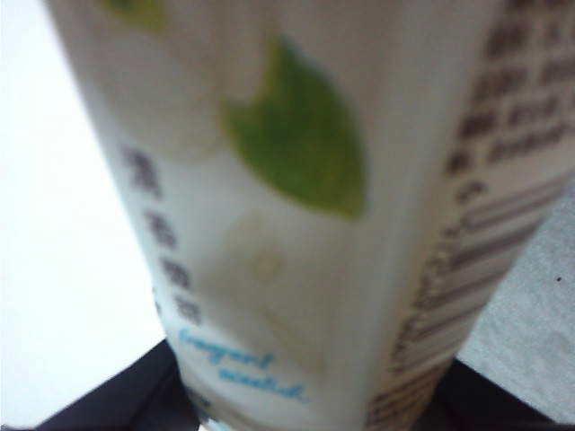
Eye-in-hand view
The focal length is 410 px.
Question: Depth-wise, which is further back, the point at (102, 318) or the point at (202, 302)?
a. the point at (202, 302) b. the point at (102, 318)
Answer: b

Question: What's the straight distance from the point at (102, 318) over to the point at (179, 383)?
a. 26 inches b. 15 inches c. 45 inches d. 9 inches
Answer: a

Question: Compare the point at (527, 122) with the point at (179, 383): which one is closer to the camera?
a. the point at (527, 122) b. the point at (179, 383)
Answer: a

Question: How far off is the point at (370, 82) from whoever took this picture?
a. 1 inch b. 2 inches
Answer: b

